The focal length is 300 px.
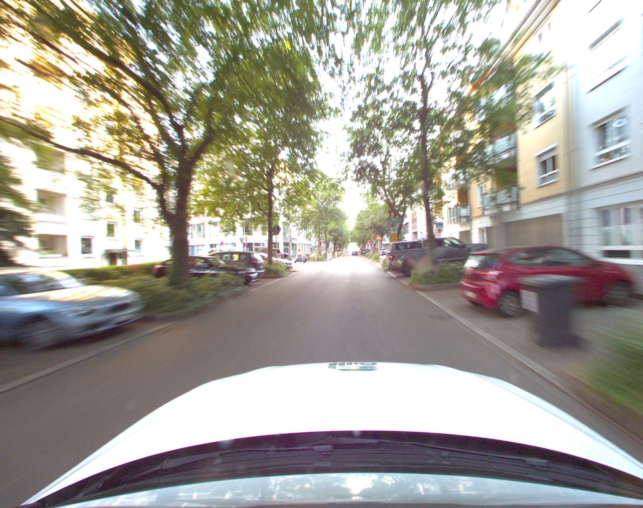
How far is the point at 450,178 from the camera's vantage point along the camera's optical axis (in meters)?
13.2

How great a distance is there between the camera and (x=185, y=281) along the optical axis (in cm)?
963

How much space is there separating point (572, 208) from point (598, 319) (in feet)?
27.6

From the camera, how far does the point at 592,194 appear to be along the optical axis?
10.1 meters

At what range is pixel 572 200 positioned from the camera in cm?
1115

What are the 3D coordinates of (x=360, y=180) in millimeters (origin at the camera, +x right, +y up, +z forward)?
(1637, 2959, 12037)

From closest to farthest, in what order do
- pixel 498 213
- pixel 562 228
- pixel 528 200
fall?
pixel 562 228 → pixel 528 200 → pixel 498 213

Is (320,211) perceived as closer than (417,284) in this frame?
No

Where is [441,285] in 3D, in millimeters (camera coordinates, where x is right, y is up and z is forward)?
(4371, -1136, 10427)

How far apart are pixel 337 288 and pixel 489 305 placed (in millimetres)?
6615

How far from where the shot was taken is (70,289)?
6.48 m

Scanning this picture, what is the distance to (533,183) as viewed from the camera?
13.7 meters

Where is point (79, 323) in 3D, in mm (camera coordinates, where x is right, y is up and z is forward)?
(-4262, -1220, 5784)

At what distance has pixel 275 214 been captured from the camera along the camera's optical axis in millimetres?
22693

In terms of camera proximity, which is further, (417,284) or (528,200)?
(528,200)

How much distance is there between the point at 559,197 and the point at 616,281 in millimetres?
7745

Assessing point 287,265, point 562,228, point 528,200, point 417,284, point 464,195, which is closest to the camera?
point 417,284

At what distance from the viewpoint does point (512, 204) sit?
15.1 meters

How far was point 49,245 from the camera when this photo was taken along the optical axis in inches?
873

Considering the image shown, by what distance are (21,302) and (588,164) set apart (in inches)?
646

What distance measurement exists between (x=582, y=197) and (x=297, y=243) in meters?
52.2

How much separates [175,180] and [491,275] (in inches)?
348

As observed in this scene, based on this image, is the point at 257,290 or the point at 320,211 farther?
the point at 320,211
